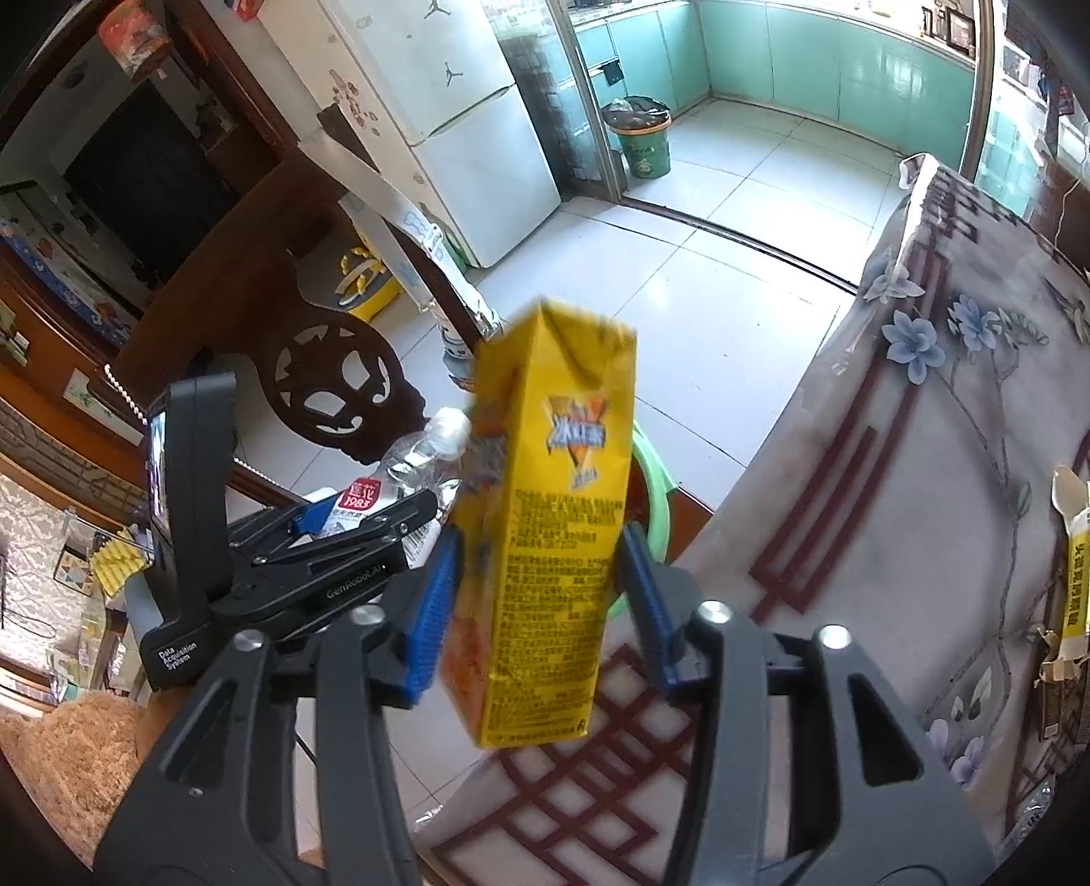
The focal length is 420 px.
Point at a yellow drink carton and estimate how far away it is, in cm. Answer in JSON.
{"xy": [539, 509], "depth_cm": 10.2}
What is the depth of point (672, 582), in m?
0.089
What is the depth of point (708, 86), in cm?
178.7
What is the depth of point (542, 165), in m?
1.433
